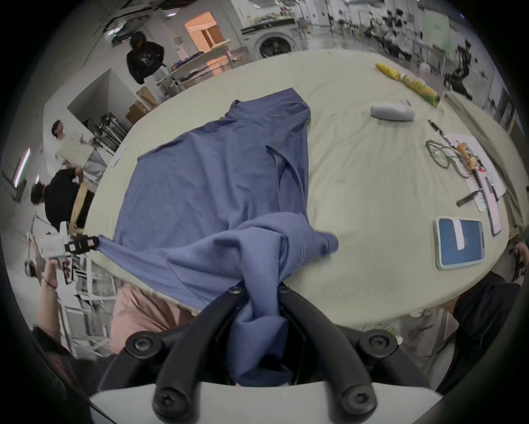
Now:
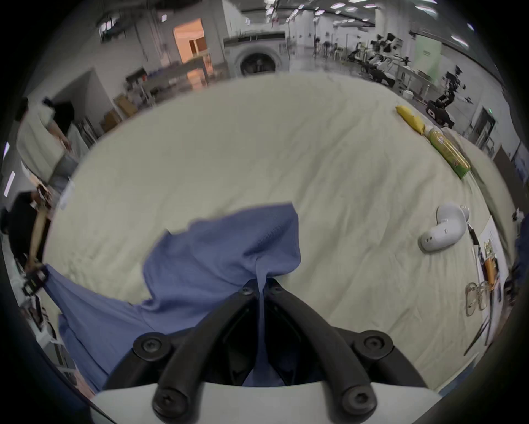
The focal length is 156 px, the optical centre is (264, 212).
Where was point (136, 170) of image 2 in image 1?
[204, 110]
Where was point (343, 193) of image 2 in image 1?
[325, 98]
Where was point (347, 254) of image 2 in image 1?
[326, 115]
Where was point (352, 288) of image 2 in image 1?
[330, 125]
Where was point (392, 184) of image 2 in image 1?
[356, 95]
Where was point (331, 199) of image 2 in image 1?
[319, 101]
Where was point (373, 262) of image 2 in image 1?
[341, 117]
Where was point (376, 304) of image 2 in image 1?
[345, 131]
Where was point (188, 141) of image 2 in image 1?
[240, 92]
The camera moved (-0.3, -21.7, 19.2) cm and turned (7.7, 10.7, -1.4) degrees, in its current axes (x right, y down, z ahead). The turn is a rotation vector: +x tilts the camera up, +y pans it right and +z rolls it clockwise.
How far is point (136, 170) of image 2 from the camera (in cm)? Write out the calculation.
Match in image 1: (204, 110)
Lens distortion: too large to triangulate
Depth ≈ 27.5 cm
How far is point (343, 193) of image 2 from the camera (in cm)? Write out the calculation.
Match in image 1: (325, 98)
Lens distortion: too large to triangulate
Depth ≈ 18.3 cm
